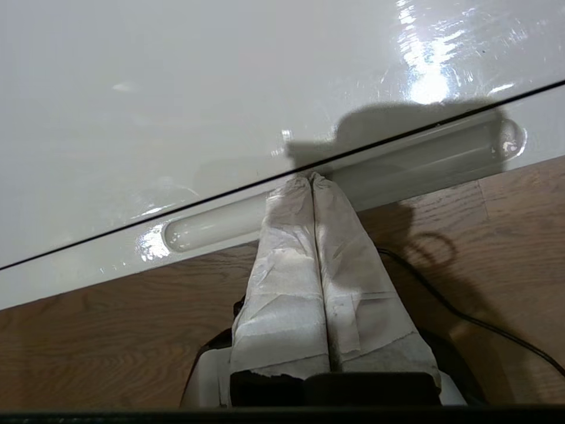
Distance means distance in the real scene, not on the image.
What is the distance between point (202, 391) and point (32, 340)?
76.2 centimetres

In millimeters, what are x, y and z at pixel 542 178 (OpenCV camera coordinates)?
(432, -55, 629)

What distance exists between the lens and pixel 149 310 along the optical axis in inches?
36.16

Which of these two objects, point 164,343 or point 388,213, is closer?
point 388,213

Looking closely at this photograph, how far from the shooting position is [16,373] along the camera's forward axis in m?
1.108

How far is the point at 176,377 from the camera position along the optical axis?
926 mm

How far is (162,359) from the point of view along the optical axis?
3.056 ft

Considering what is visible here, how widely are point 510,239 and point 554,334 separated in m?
0.185

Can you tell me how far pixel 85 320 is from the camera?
989 millimetres

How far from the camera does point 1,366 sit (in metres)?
1.124

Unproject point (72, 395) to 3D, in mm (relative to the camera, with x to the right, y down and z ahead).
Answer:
(-597, 520, 1052)

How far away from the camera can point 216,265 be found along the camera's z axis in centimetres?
84.2

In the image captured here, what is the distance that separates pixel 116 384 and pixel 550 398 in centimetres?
98.7

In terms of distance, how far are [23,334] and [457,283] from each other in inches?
45.60

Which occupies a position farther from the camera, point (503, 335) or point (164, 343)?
point (164, 343)

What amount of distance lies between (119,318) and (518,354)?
0.883m

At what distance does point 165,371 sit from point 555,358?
2.737 feet

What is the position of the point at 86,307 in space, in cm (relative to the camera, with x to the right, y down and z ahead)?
(-51.7, 25.2, 98.1)

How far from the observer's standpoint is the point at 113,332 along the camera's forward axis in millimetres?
966

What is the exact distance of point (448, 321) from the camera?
710mm

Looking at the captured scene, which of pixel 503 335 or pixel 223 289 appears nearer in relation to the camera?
pixel 503 335
